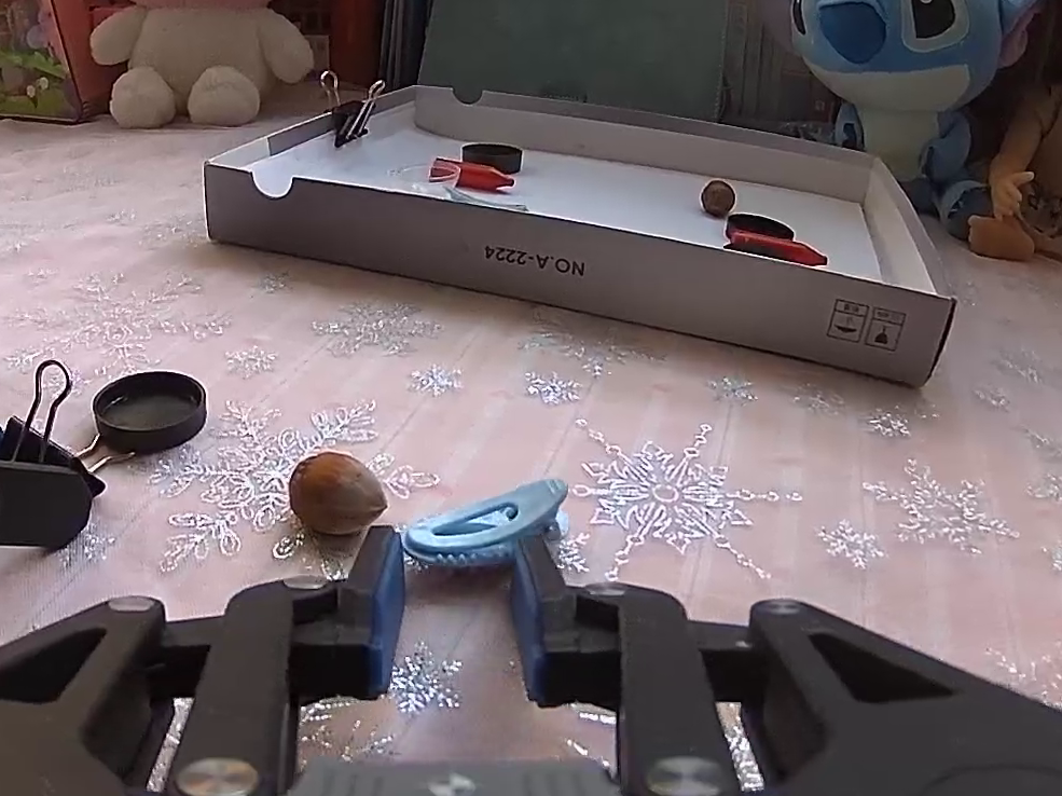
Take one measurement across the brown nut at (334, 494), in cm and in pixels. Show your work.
Real size ≈ 2.1 cm
Endpoints: (307, 530), (361, 461)
Apparent size = √((361 − 307)² + (530 − 461)²) = 88 px
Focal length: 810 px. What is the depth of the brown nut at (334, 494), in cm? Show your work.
Distance = focal length × real size / apparent size = 810 × 2.1 / 88 = 19.3 cm
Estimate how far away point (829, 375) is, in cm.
26.0
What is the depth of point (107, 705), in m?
0.066
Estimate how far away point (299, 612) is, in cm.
9.3
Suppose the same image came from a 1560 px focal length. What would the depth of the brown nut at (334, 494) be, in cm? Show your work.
Distance = focal length × real size / apparent size = 1560 × 2.1 / 88 = 37.2 cm
